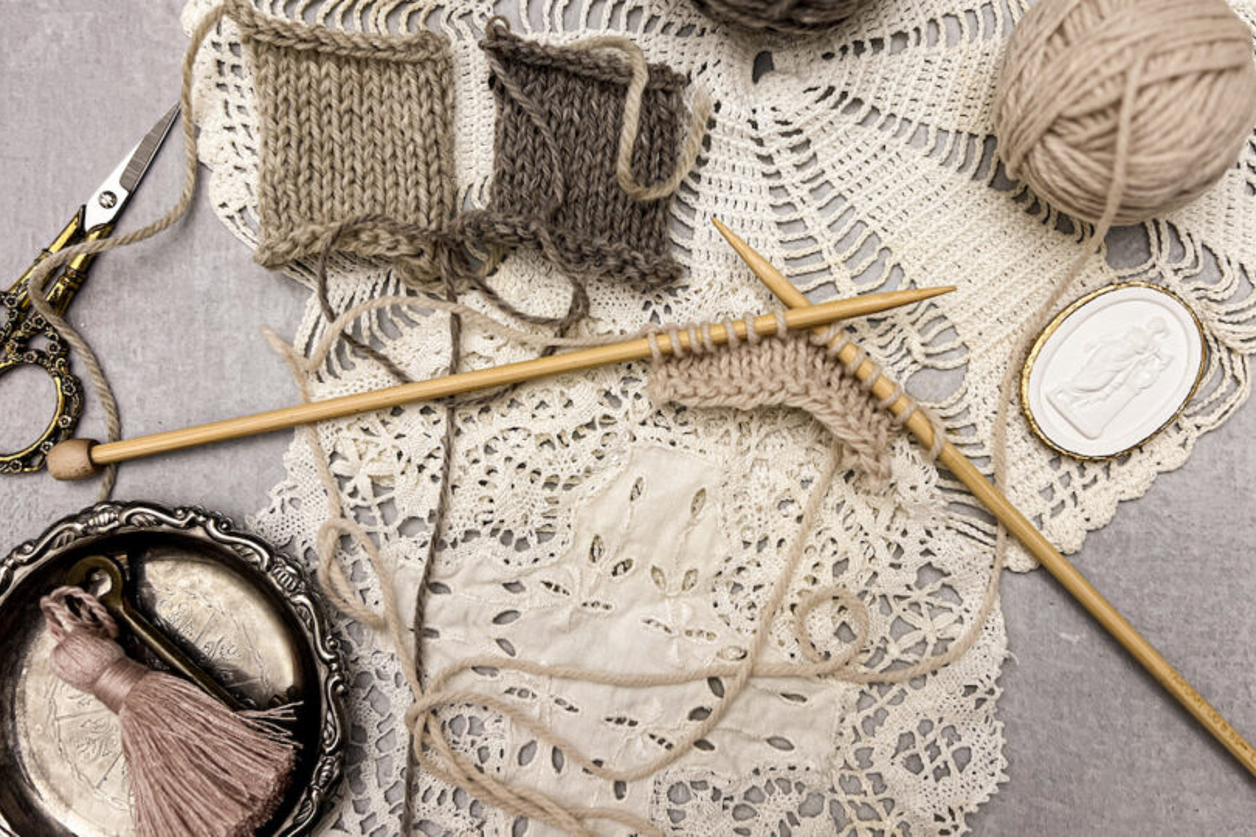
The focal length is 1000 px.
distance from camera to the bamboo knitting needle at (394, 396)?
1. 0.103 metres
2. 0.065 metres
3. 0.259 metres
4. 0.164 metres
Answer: 3.
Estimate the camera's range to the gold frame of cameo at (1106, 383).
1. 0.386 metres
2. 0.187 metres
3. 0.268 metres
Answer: 3.
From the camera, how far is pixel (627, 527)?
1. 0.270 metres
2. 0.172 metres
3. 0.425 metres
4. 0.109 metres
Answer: 1.
